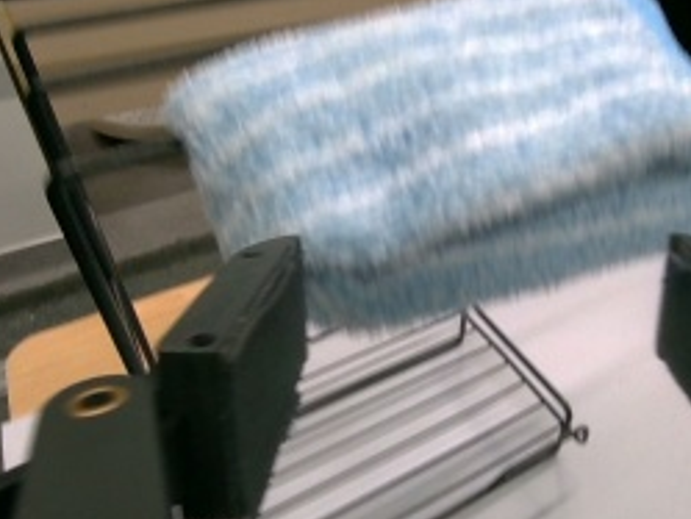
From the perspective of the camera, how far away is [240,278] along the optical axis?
8.9 centimetres

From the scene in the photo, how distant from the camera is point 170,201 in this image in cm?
168.3

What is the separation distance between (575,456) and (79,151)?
1.815m

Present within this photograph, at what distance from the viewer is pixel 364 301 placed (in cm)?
13.6

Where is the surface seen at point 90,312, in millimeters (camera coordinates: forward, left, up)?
(1370, 541, -112)

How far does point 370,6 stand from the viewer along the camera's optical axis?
1494mm

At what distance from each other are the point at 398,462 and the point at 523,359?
100mm

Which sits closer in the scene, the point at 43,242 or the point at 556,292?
the point at 556,292

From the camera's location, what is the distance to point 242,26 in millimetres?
1392

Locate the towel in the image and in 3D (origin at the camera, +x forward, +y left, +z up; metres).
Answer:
[456, 145], at (0.134, -0.025, 0.026)

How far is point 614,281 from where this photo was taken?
481mm

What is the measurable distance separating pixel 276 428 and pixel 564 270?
0.309 feet

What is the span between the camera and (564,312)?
457 millimetres

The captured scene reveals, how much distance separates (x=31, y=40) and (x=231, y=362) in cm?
137.3

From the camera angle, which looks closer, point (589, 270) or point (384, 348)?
point (589, 270)

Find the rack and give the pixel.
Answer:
[414, 431]

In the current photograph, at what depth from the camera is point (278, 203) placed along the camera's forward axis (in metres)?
0.134

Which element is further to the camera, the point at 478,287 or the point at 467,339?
the point at 467,339

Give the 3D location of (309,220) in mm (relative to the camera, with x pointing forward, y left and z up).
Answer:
(131, 7, 8)
